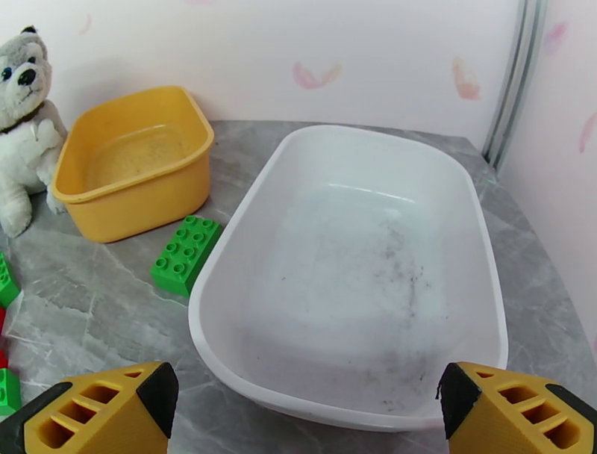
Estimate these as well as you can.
[request] Which side of the green lego at (x=186, y=253) is its far side from the gripper, right or left, as the camera sees it?
[reply] left
[request] When laying out callouts, which side of the green lego at (x=186, y=253), right or left, is nearer the gripper?
[reply] right
